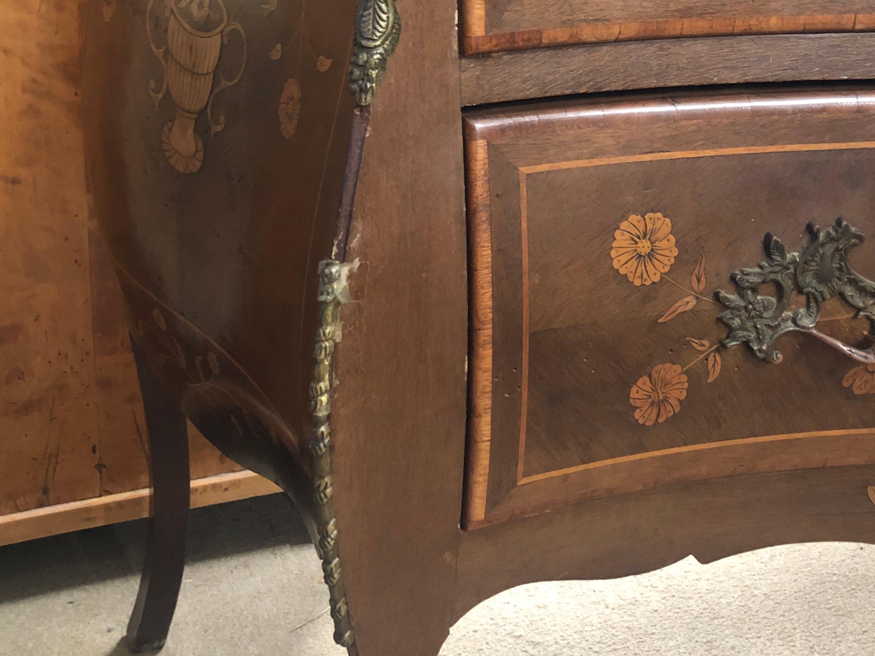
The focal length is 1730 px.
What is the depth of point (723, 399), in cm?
96.5
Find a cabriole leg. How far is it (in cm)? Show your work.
Pixel: (162, 514)
Edge pixels: (136, 347), (156, 650)
Size in pixels = √((156 - 136)² + (650 - 347)²) = 304 px
Real size ≈ 23.2 cm
Depth = focal length · real size / size in pixels = 1730 · 23.2 / 304 = 132.0 cm
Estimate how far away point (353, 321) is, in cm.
85.8
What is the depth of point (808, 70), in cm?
94.7
